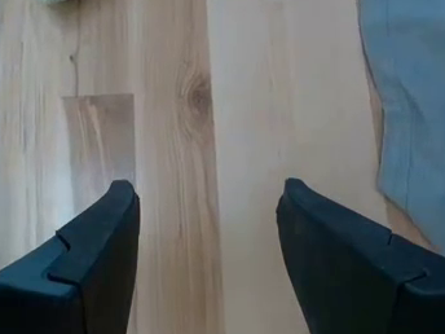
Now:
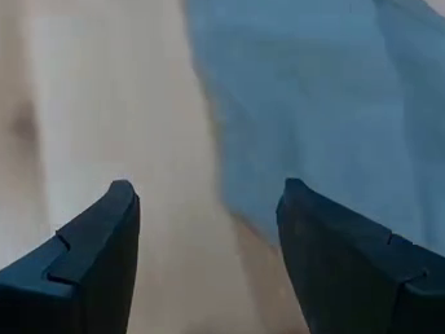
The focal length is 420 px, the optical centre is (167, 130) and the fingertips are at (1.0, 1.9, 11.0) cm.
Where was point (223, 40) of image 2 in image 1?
[399, 30]
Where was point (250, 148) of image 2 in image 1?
[415, 138]
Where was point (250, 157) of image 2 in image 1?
[414, 147]
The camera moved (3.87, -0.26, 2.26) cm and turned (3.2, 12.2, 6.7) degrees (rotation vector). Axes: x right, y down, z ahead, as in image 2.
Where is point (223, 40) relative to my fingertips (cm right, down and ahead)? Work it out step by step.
Match in image 1: (399, 30)
Lens distortion: small
Without the rotation = (399, 30) rotated by (-3.2, -12.2, -6.7) degrees = (281, 43)
Shift in x = 281 - 223 = 58 px
Pixels from centre = 281 - 167 = 114 px
Depth = (focal length × move right - pixels from centre × move ahead) / shift = (420 × 3.87 - 114 × 2.26) / 58 = (1625.4 - 257.64) / 58 = 1367.76 / 58 = 23.6 cm
Right of the camera = (x - centre x) × depth / focal length = (223 - 167) × 23.6 / 420 = 3.1 cm
Down from the camera = (y - centre y) × depth / focal length = (40 - 130) × 23.6 / 420 = -5.1 cm
Offset = (right, down, depth) - fingertips = (3.1, -5.1, 23.6) - (1.0, 1.9, 11.0) = (2.1, -7.0, 12.6) cm
Is that point where the fingertips would close? no
